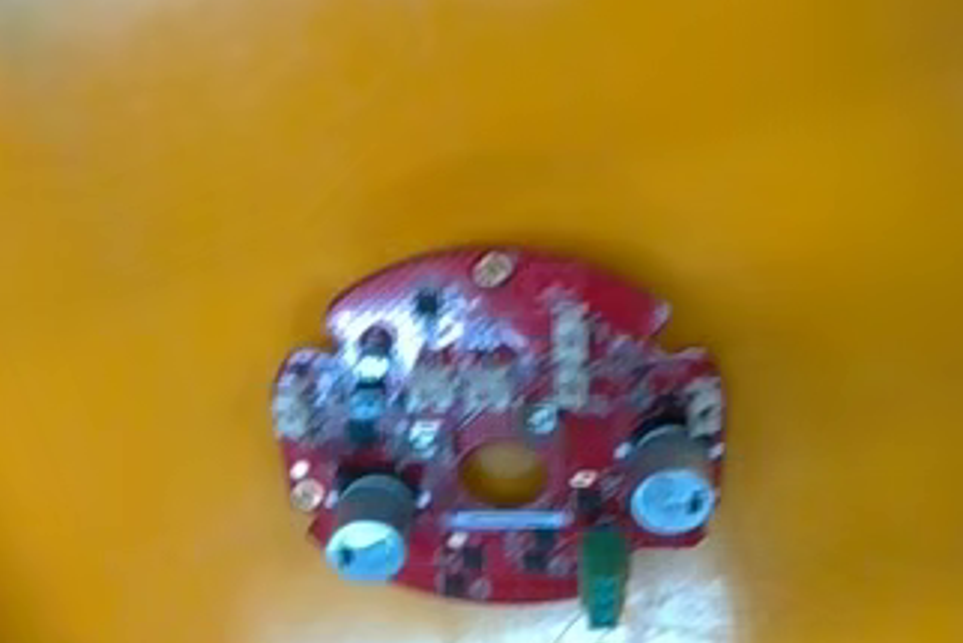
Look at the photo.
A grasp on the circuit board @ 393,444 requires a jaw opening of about nine centimetres.
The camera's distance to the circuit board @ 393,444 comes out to twenty-four centimetres.
